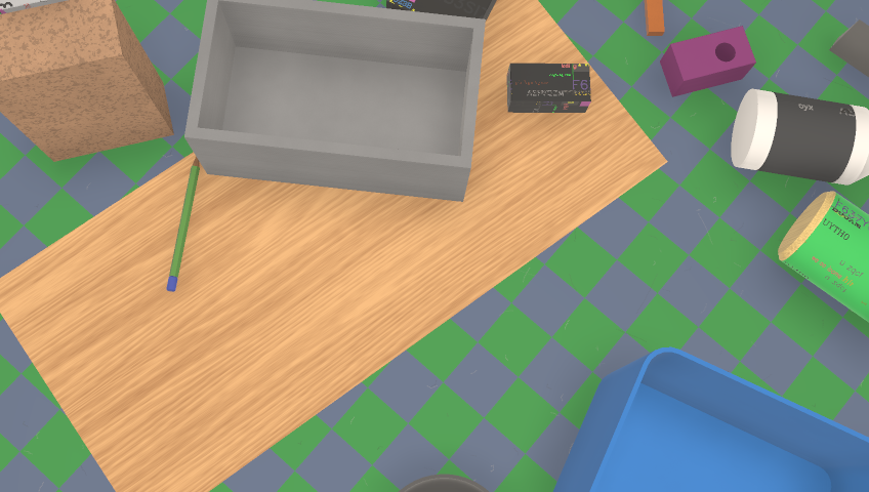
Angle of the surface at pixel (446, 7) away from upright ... 90°
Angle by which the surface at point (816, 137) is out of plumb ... 70°
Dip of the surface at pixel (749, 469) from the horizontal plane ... 0°
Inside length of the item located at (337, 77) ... 0.190 m
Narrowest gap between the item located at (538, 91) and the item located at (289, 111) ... 0.025 m
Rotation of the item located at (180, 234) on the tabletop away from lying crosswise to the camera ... 82°
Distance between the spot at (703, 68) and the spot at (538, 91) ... 0.133 m
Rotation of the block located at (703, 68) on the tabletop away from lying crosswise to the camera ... 16°
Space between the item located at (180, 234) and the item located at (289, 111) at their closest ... 0.006 m
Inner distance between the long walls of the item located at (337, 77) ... 0.100 m
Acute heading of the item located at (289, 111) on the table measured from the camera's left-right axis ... 6°
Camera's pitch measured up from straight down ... 13°
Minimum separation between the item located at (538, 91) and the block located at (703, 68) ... 0.066 m
